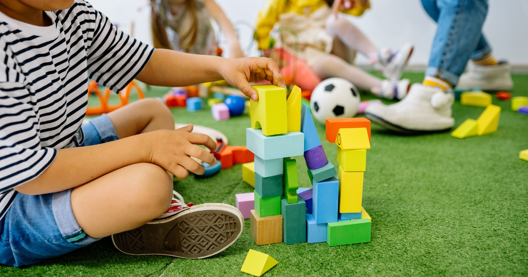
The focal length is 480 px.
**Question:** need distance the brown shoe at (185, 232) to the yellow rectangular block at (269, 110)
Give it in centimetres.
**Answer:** 18.6

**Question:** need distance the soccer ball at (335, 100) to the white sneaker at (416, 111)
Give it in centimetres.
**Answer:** 18.6

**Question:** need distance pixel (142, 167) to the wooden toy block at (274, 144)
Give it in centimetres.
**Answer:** 16.0

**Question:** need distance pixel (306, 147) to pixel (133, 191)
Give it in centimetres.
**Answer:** 21.8

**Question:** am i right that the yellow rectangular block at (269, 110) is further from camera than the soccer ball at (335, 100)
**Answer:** No.

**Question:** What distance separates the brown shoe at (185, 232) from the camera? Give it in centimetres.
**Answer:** 60.1

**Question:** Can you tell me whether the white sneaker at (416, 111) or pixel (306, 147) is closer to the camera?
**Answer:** pixel (306, 147)

